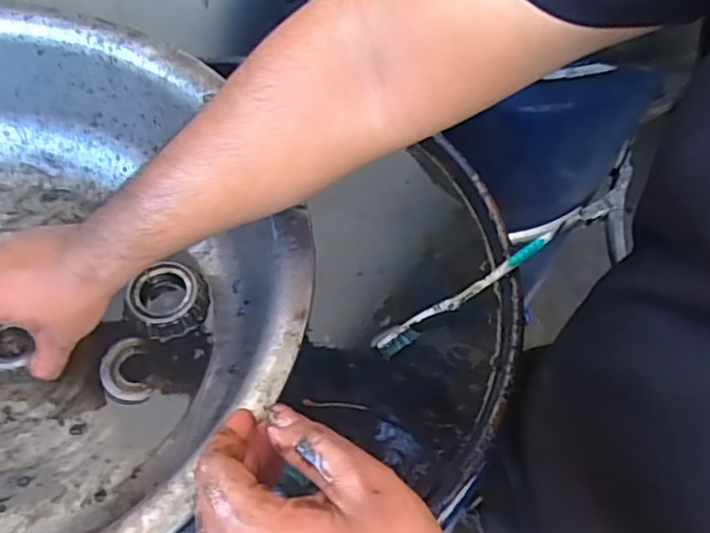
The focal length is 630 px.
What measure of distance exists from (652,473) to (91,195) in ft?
1.71

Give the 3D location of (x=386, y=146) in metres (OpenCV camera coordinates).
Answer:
(0.018, -0.070, 0.374)

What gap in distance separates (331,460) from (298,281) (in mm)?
179

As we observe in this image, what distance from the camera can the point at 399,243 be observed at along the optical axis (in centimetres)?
60.1

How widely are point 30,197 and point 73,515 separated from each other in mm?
313

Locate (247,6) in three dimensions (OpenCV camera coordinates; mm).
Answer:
(-162, -389, 945)

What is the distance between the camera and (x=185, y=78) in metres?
0.52

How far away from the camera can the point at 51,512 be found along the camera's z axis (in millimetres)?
436

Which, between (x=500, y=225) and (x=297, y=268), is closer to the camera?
(x=297, y=268)

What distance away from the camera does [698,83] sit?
0.26 m

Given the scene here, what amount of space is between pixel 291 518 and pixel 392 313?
325mm

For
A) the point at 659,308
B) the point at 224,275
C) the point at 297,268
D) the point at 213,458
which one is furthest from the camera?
the point at 224,275

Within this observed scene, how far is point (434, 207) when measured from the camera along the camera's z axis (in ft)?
2.04

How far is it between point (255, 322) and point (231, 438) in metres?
0.22

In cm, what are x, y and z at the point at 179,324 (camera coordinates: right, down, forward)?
(-14.9, 4.9, 52.6)

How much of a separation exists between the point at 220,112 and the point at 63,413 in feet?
0.92

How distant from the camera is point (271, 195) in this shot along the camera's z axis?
395 mm

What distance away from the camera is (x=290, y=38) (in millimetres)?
343

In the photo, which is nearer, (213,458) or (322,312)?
(213,458)

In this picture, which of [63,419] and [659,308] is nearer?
[659,308]

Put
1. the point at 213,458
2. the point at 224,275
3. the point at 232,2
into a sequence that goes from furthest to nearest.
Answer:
the point at 232,2, the point at 224,275, the point at 213,458

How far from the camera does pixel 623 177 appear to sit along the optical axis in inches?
40.79

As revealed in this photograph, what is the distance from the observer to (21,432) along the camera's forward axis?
47.1 centimetres
